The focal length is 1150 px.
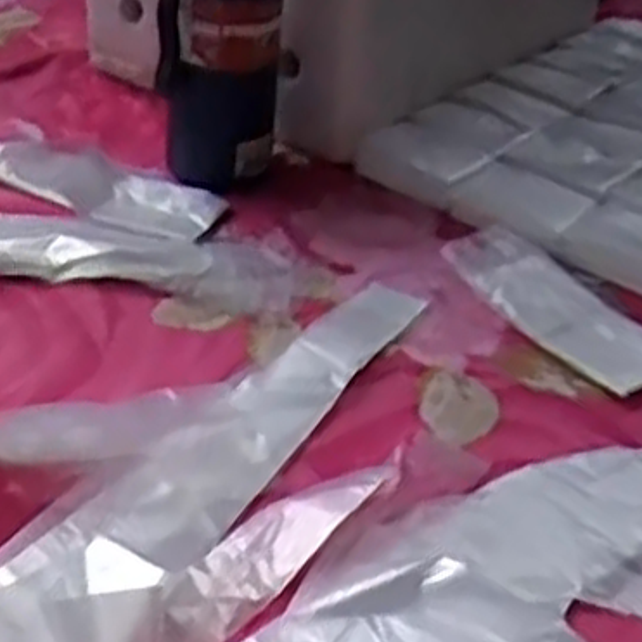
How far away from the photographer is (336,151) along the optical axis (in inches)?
34.18

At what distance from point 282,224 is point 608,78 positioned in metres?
0.356

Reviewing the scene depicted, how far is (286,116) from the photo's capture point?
0.855 meters

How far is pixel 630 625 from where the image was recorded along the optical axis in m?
0.531

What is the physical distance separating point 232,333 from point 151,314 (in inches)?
2.03

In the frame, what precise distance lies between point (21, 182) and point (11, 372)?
200mm

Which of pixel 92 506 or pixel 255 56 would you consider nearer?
pixel 92 506

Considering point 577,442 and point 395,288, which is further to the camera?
point 395,288

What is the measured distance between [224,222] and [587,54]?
0.412 m

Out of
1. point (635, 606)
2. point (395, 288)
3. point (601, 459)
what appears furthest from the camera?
point (395, 288)

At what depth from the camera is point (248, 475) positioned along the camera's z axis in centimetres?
58.3

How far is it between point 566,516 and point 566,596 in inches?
2.00

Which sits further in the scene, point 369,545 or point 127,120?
point 127,120

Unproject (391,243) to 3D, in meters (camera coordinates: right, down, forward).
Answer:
(0.047, -0.052, 0.771)

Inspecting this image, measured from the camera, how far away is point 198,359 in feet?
2.148

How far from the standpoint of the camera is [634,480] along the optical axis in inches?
23.54

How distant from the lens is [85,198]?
0.775 m

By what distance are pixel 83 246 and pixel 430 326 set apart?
218 mm

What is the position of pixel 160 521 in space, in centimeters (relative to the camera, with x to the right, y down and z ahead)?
(-7.5, 9.3, 54.5)

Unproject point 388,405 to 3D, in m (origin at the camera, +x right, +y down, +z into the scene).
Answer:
(0.037, 0.046, 0.638)

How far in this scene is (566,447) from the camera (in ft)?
2.041

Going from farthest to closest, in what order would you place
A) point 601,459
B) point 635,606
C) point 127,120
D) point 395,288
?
point 127,120, point 395,288, point 601,459, point 635,606

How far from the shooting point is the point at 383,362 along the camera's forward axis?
66.8 centimetres
